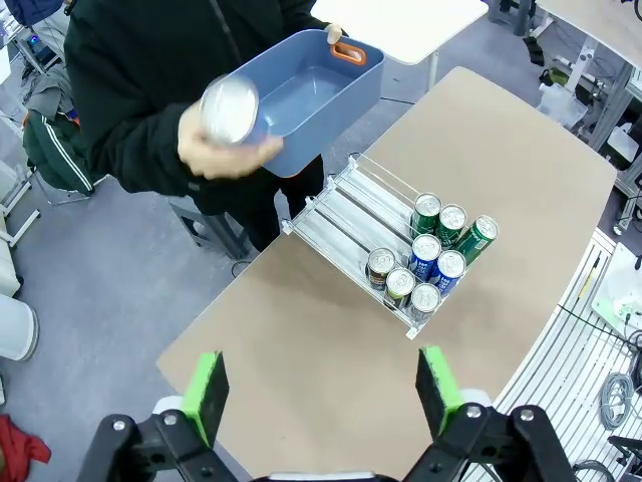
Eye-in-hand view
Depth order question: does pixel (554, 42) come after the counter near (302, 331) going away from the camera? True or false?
true
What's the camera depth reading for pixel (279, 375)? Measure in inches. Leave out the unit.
27.8
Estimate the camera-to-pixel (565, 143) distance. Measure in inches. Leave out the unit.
32.9
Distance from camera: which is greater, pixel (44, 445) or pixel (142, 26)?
pixel (44, 445)
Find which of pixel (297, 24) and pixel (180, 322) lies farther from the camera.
pixel (180, 322)
